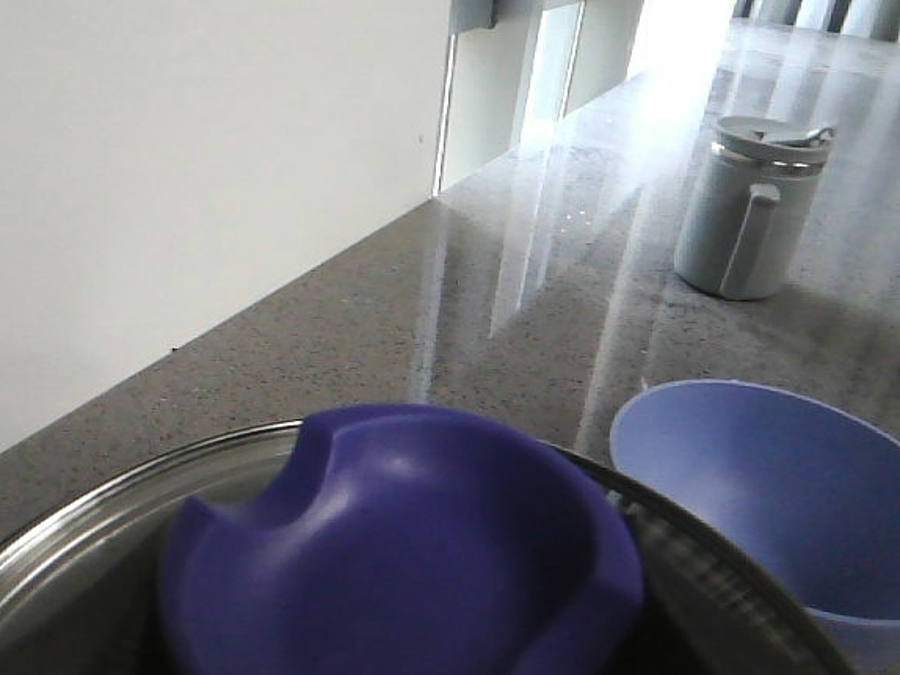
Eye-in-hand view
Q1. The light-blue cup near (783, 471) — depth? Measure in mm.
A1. about 400 mm

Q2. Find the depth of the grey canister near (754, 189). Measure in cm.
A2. about 57.6 cm

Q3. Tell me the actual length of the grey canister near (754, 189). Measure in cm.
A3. about 14.4 cm

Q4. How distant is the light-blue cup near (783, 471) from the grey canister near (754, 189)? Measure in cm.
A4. about 26.0 cm

